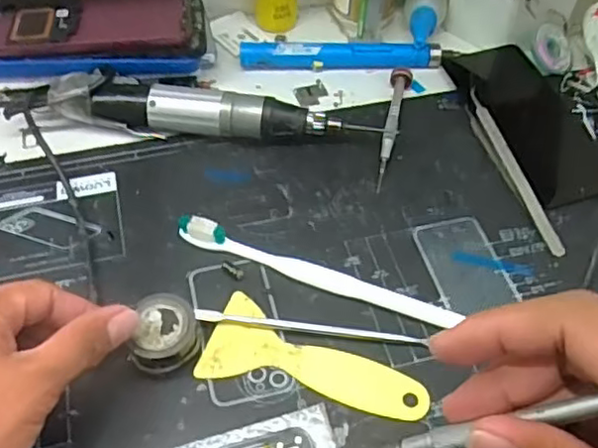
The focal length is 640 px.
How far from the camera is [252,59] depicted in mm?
514

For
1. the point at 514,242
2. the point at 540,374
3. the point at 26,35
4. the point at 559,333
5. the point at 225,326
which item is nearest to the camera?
the point at 559,333

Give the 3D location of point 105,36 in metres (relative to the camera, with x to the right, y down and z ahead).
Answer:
(-0.145, -0.141, 0.477)

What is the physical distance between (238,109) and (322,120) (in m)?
0.060

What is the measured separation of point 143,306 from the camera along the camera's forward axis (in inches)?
13.76

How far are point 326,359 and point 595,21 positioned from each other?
0.375 meters

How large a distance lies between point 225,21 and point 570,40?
299mm

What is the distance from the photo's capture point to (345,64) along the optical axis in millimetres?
519

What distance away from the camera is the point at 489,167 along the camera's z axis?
0.460 m

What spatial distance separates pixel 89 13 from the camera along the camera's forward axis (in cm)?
49.4

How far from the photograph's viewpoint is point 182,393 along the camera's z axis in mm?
344

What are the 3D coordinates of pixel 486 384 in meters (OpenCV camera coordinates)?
(0.067, 0.057, 0.227)

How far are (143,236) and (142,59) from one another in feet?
0.470

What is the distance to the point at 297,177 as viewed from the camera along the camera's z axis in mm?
446

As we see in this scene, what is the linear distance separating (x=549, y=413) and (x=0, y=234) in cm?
34.5

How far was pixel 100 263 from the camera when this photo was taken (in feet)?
1.291

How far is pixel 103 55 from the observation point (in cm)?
46.9

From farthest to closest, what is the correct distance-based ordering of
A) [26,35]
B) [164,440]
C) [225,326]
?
[26,35]
[225,326]
[164,440]

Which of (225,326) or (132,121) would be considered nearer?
(225,326)

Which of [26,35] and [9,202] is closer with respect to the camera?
[9,202]

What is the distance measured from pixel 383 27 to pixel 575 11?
16.5 cm

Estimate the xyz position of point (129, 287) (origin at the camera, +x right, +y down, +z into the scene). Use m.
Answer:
(-0.102, 0.039, 0.383)

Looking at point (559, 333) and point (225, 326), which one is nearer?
point (559, 333)
